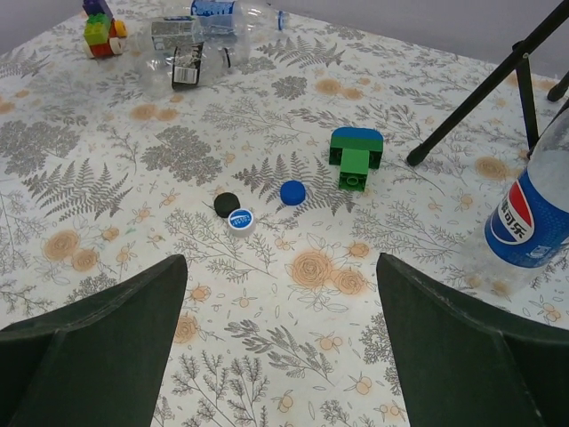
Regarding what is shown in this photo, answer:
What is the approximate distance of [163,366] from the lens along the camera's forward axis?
0.122 m

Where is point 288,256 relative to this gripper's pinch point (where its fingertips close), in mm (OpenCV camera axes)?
(5, 23, 228)

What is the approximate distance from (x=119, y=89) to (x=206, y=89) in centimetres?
14.9

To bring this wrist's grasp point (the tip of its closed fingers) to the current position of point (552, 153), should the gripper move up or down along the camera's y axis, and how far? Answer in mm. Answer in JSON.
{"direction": "up", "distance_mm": 61}

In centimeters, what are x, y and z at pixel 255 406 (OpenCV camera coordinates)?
(-2.5, 16.2, 29.6)

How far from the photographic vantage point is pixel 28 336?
0.206ft

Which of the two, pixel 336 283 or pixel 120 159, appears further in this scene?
pixel 120 159

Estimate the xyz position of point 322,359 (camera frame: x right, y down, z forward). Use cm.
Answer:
(3.4, 12.9, 31.5)

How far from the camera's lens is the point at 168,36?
54.8 centimetres

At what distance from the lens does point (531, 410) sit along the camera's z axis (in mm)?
60

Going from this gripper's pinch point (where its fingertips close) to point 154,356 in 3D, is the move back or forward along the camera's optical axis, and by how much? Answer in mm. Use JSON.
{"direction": "back", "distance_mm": 35}

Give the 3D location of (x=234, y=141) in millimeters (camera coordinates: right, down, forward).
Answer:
(-70, -105, 485)

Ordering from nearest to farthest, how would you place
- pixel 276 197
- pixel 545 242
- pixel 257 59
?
pixel 545 242
pixel 276 197
pixel 257 59

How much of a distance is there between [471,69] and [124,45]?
0.615 metres

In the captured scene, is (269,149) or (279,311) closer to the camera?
(279,311)

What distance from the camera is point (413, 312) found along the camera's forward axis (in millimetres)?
106

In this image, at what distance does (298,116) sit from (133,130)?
24.3 cm

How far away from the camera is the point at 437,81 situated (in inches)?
21.21

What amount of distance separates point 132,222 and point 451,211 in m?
0.373

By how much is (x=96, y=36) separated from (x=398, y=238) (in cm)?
60.0

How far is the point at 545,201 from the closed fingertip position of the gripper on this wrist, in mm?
202

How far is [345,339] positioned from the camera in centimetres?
32.4

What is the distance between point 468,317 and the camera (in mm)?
81

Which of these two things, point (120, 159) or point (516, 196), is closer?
point (516, 196)

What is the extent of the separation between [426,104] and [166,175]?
0.382m

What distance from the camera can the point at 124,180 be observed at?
1.493 ft

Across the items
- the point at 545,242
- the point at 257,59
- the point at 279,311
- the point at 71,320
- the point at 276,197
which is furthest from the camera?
the point at 257,59
